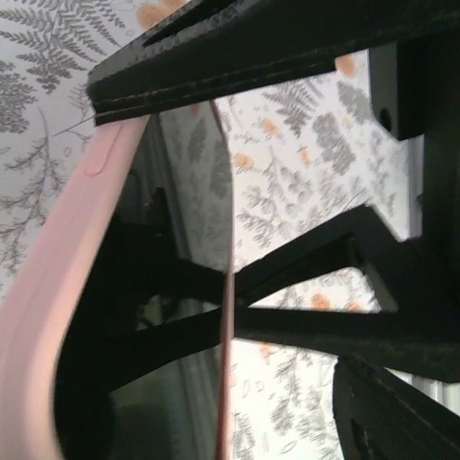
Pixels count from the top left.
lateral delta fingertips to the pink phone case at pixel [27, 327]
A. 0.021 m left
B. 0.021 m right
-> A.
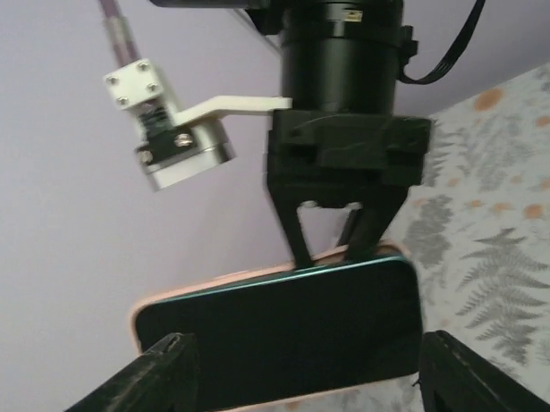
lateral delta fingertips to the phone at pixel [276, 335]
Answer in m.
-> 0.014 m left.
